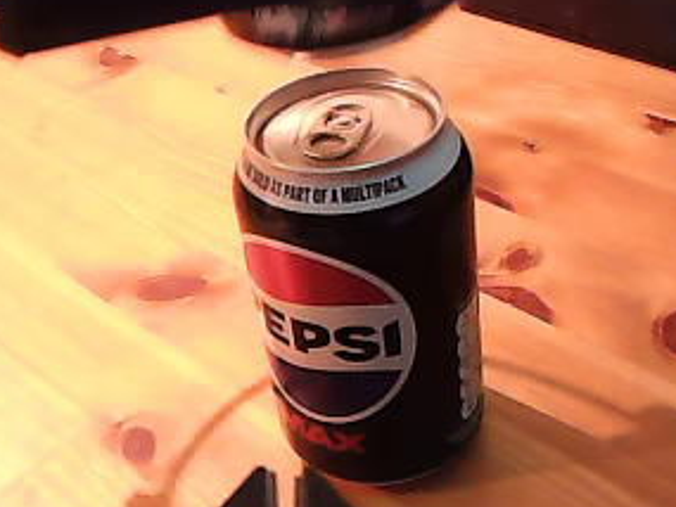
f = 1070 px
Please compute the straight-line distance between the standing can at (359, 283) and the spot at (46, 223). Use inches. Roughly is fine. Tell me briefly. Estimated: 10 in.
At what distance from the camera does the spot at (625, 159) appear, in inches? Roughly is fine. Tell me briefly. Estimated at 18 in.
